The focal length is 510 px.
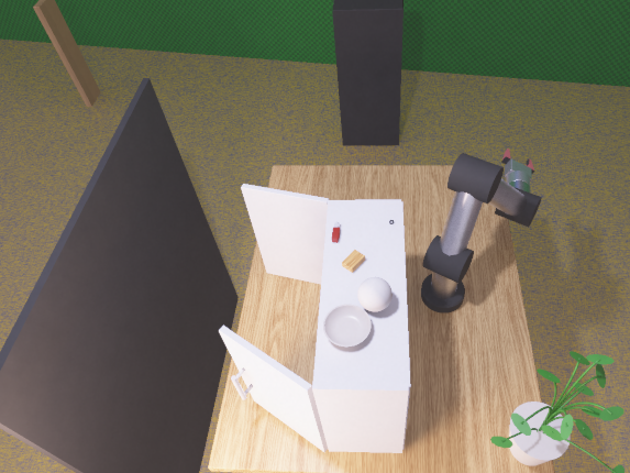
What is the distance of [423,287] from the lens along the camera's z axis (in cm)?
140.2

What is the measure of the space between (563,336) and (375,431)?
1556 mm

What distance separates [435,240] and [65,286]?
0.882m

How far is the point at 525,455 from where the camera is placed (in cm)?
105.7

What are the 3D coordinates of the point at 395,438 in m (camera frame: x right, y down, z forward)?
(0.174, 0.433, 1.092)

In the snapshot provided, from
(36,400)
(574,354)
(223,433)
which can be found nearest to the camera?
(574,354)

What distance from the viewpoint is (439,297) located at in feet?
4.503

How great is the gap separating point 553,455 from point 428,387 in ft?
1.054

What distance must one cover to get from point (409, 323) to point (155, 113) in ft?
3.345

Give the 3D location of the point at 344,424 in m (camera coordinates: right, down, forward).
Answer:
(0.062, 0.381, 1.042)

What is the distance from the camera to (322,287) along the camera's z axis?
104.5cm

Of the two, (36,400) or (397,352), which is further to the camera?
(36,400)

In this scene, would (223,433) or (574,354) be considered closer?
(574,354)

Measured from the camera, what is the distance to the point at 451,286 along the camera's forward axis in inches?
52.18

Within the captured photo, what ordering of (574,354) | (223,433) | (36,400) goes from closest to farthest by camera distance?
1. (574,354)
2. (36,400)
3. (223,433)

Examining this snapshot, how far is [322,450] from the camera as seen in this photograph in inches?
46.65

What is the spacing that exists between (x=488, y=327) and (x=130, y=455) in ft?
3.557

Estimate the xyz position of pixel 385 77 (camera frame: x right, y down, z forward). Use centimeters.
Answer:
(39.1, -87.2, 279.9)

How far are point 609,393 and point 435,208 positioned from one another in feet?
3.986

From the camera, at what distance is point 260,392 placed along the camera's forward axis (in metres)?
1.168

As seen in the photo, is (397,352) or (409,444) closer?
(397,352)

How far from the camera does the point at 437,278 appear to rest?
1.320 m

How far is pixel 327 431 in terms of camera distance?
108.5 cm
